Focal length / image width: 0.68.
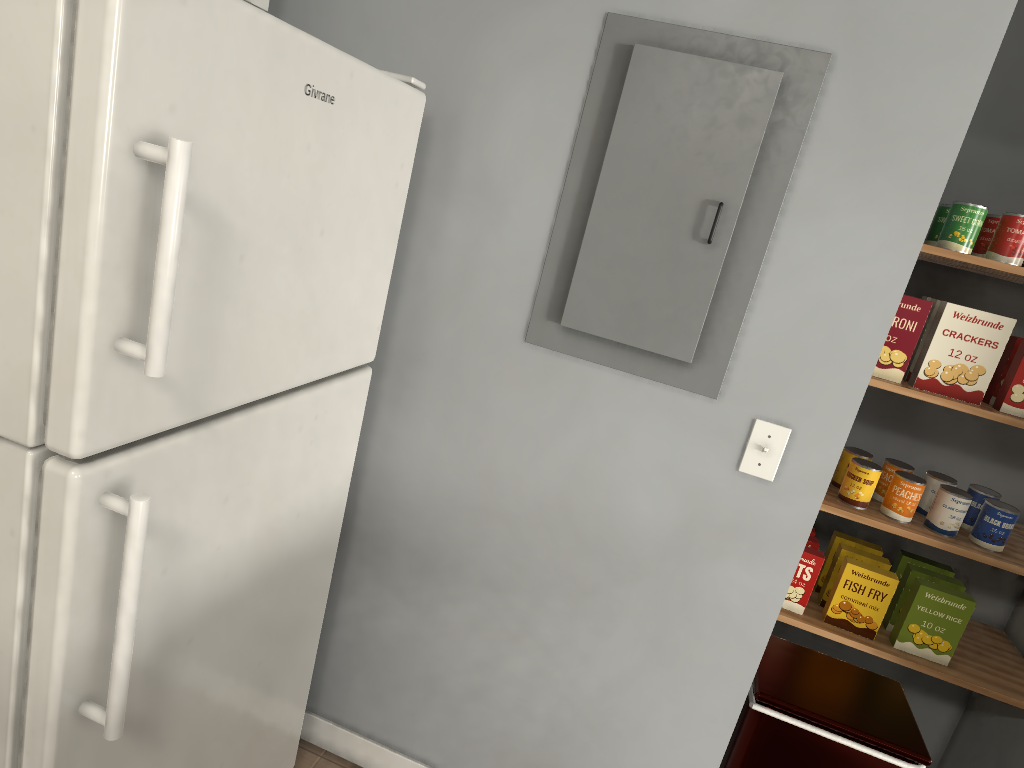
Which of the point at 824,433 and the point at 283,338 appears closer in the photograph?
the point at 283,338

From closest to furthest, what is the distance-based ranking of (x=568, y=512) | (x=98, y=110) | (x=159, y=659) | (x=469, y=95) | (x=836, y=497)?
1. (x=98, y=110)
2. (x=159, y=659)
3. (x=469, y=95)
4. (x=568, y=512)
5. (x=836, y=497)

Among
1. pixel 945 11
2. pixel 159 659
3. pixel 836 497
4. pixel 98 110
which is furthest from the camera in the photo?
pixel 836 497

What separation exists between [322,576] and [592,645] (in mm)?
617

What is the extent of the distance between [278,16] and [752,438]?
1.33 meters

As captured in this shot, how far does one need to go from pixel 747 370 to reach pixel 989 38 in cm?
67.3

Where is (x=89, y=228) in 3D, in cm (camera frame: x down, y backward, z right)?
(-15.8, -71.6, -42.8)

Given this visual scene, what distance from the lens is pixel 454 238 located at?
1497mm

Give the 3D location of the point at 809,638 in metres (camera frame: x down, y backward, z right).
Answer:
(0.803, -2.229, 0.939)

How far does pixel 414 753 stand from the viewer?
5.831ft

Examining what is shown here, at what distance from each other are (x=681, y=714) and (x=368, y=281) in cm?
114.4

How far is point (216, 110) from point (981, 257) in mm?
1560

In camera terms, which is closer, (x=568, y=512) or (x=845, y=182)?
(x=845, y=182)

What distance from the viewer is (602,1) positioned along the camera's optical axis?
132.9 centimetres

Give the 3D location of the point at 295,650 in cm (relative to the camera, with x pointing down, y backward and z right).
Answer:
(56.9, -150.9, -46.2)

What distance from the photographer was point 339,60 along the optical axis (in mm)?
1021

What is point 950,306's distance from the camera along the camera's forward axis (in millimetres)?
1625

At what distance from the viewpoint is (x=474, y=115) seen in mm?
1436

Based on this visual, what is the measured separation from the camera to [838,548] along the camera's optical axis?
1913mm

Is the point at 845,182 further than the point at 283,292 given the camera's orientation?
Yes

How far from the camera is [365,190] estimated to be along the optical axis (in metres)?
1.20

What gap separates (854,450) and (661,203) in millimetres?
985

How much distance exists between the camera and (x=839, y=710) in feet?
5.06
